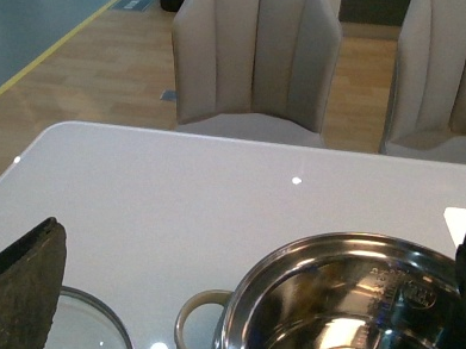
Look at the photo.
If the end effector wanted to touch the pot seen at (349,335), how should it shift along each of its own axes (mm)?
right: 111; down: 294; forward: 202
